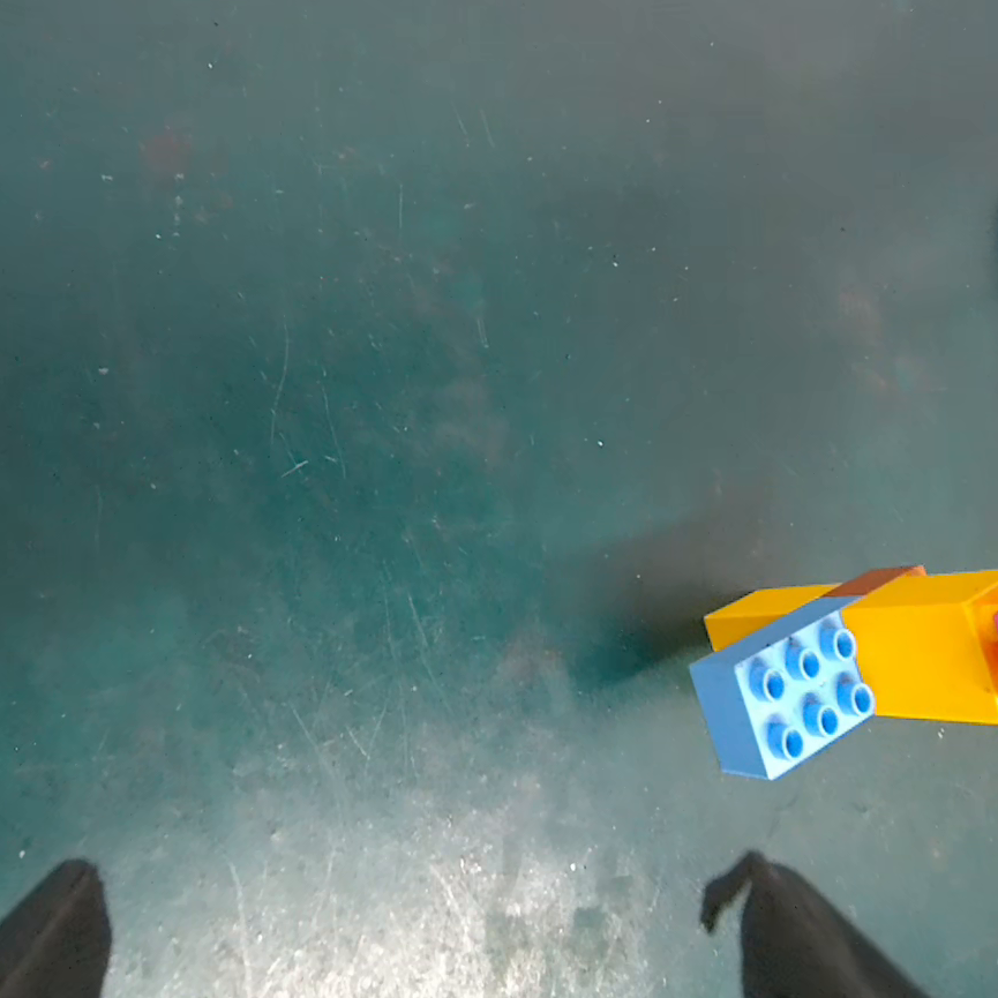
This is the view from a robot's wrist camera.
Hauling the blue brick at (781,689) over to the yellow brick at (935,660), which side of the blue brick at (781,689) is the trailing side, left or right?
Left
After img = np.fliplr(img), which side of the blue brick at (781,689) is the yellow brick at (935,660) on, left or right?
Left
